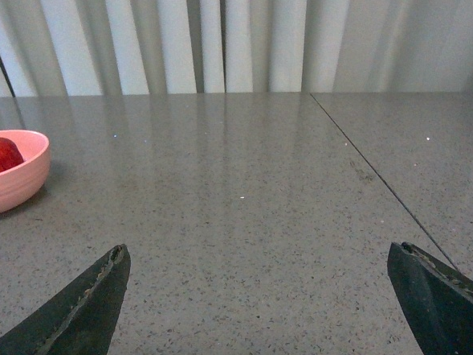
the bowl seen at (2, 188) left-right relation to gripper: left
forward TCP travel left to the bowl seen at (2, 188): 17.1 centimetres
